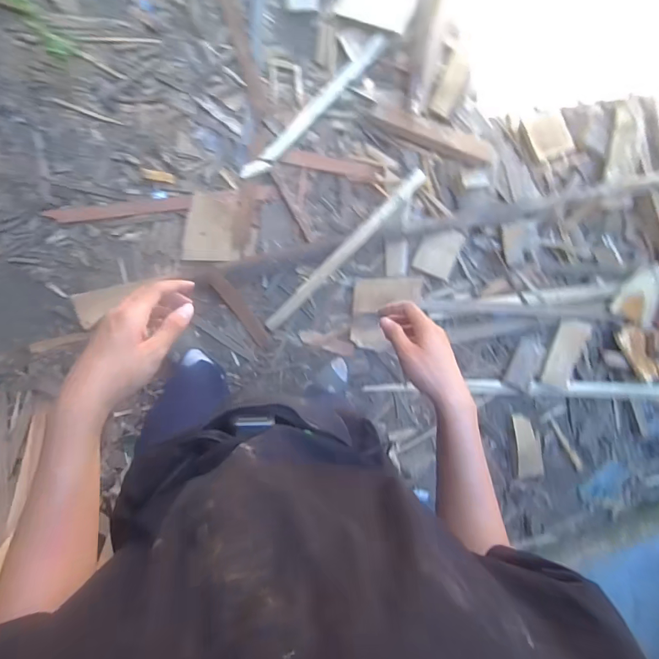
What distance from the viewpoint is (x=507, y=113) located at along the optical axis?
58.96 inches

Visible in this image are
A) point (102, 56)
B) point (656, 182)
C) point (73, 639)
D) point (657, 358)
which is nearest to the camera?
point (73, 639)

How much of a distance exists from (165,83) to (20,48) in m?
0.49

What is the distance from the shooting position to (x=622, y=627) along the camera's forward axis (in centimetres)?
28.4

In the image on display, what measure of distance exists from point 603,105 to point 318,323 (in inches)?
51.46

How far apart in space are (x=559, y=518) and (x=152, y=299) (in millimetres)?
2071

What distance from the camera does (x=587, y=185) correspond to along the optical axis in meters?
1.54

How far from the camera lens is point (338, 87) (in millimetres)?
1463

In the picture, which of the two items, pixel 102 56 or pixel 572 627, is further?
pixel 102 56

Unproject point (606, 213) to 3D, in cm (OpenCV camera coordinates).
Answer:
(108.2, -45.3, 165.3)

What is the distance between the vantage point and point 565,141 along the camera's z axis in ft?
4.86

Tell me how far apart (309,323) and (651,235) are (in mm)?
1344

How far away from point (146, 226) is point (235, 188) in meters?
0.33

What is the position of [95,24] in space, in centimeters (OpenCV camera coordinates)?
(-78.6, -102.5, 142.0)

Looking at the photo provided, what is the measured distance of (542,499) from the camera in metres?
1.85

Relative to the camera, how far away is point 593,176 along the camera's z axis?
155.5 centimetres

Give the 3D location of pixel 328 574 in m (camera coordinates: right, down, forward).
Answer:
(-0.001, 0.153, 0.263)

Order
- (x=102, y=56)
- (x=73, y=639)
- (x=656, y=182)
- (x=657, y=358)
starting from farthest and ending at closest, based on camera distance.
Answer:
(x=657, y=358) → (x=656, y=182) → (x=102, y=56) → (x=73, y=639)

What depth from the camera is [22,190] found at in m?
1.43

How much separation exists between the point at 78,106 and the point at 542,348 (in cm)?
185.9

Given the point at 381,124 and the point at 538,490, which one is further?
the point at 538,490

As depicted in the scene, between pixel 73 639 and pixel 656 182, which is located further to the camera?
pixel 656 182

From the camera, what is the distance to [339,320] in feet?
4.95
